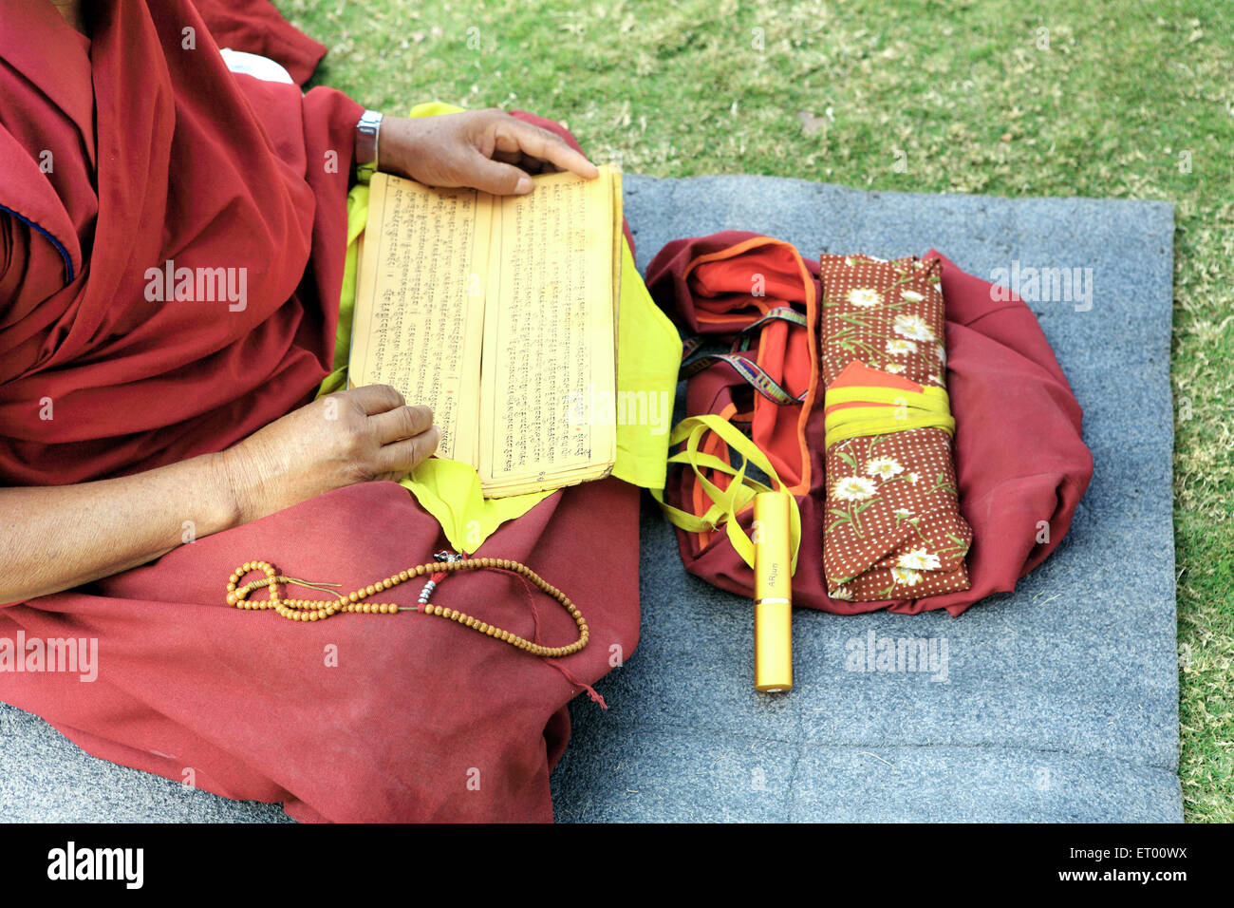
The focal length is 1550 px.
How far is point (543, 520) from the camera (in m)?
1.15
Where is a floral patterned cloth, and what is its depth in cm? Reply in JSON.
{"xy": [888, 432], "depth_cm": 125.7}
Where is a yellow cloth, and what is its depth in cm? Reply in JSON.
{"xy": [632, 388], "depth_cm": 127.7}
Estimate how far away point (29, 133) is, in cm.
96.1
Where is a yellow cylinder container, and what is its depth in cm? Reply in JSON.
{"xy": [773, 593], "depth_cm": 120.9}
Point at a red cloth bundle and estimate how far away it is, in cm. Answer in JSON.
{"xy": [983, 402], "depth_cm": 125.6}
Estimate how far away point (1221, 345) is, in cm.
141.7
